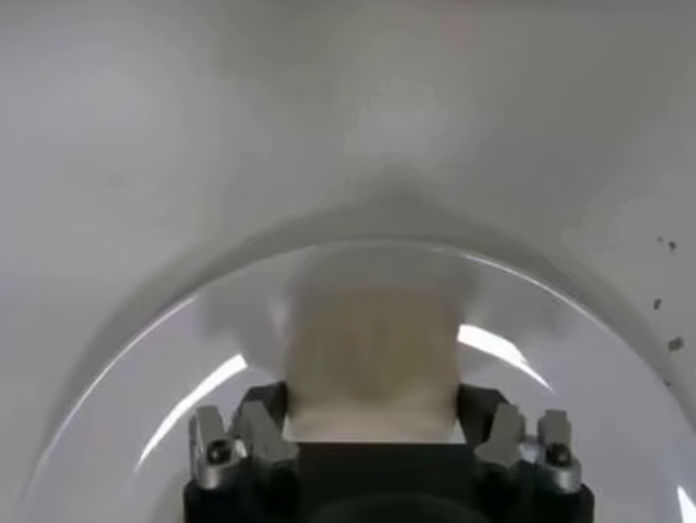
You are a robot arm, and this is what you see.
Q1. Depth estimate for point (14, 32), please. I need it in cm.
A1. 25.3

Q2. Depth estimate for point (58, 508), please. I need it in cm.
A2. 21.7

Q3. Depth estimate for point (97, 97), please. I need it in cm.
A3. 25.2

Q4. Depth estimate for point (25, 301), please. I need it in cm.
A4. 24.1

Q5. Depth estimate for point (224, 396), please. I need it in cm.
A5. 23.0

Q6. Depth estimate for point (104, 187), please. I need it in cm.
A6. 24.8

